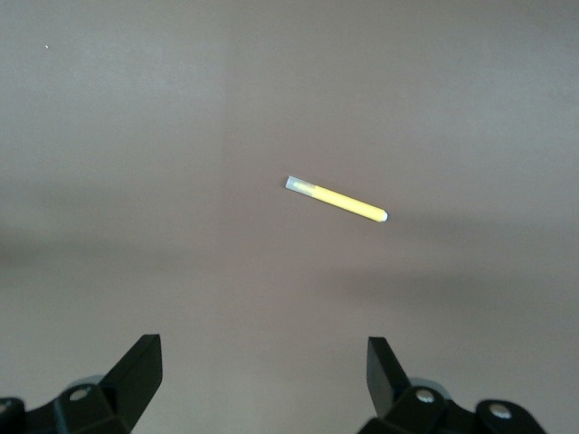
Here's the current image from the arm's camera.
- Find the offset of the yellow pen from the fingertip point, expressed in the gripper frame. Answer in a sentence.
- You'd move 0.049m to the right, 0.058m up and 0.282m forward.
